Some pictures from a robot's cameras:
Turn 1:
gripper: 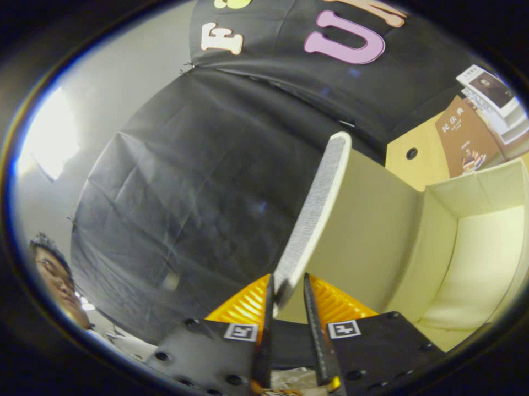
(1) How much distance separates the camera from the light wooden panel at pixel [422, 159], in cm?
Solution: Depth: 40 centimeters.
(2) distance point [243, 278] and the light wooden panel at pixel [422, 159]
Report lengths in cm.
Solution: Best guess: 82 centimeters.
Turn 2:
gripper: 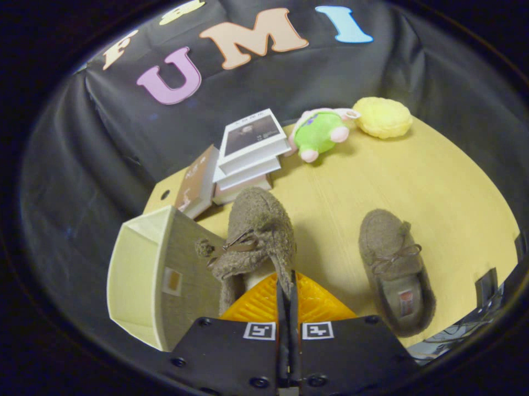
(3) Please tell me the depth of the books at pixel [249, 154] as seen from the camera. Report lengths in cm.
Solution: Estimated at 39 centimeters.
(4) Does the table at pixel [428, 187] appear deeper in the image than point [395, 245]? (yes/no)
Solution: Yes.
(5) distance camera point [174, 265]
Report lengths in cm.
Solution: About 21 centimeters.
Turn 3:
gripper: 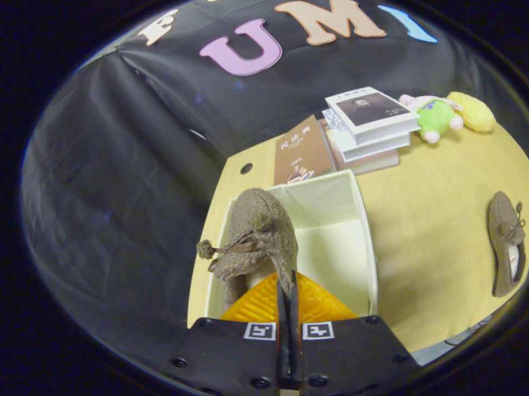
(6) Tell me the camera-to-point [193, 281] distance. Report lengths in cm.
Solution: 51 centimeters or so.
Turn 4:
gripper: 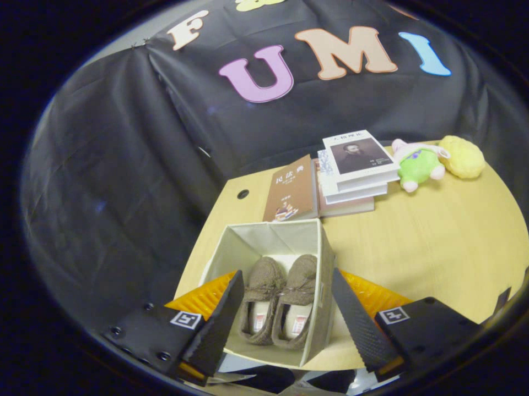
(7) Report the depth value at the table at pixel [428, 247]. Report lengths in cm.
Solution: I'd estimate 26 centimeters.
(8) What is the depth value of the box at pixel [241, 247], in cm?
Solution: Depth: 37 centimeters.
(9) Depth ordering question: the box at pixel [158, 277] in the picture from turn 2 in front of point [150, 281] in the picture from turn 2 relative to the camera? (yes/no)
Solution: Yes.
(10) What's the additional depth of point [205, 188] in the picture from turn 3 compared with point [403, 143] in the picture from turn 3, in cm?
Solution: 55 centimeters, approximately.
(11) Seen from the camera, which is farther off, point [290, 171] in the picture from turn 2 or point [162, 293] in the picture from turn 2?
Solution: Point [290, 171] in the picture from turn 2 is deeper.
